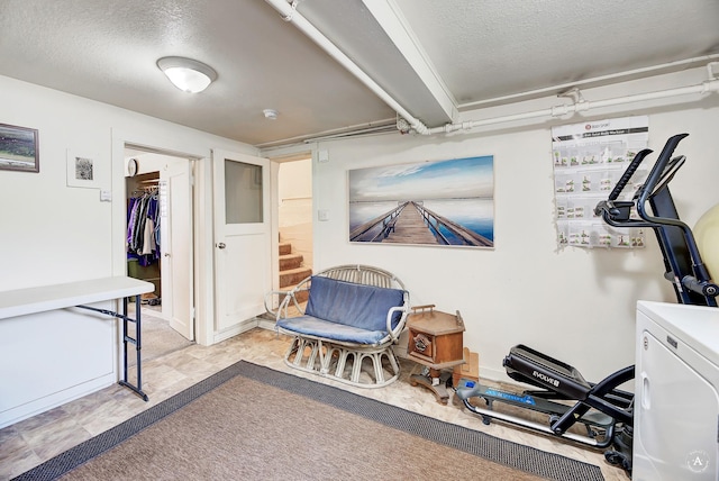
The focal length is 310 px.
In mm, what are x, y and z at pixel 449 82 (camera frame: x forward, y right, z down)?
(2164, 633, -1106)

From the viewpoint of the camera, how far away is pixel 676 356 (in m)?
1.05

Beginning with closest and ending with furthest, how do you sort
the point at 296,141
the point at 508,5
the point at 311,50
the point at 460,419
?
the point at 508,5 → the point at 311,50 → the point at 460,419 → the point at 296,141

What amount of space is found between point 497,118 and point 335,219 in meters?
1.79

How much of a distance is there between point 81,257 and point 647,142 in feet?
13.6

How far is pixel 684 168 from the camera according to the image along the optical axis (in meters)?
1.97

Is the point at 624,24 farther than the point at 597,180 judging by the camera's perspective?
No

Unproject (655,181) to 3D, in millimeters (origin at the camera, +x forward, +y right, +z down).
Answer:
(1569, 1504, -300)

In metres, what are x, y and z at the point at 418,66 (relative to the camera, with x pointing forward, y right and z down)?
(1.73, 0.33, -0.97)

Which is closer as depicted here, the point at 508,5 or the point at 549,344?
the point at 508,5

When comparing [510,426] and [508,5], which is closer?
[508,5]

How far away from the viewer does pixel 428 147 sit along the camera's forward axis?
9.21ft

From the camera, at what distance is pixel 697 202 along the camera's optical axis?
1955 millimetres

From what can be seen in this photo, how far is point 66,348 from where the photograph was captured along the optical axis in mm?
2256

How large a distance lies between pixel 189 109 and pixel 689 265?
11.6 ft

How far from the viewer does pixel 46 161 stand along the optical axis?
7.22ft

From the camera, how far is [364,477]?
160 centimetres

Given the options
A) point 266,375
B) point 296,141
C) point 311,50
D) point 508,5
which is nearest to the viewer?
point 508,5

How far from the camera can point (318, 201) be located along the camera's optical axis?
344cm

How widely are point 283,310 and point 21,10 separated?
3.17m

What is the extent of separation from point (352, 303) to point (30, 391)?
7.66 ft

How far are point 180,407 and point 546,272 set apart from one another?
287 cm

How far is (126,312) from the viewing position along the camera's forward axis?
2.51m
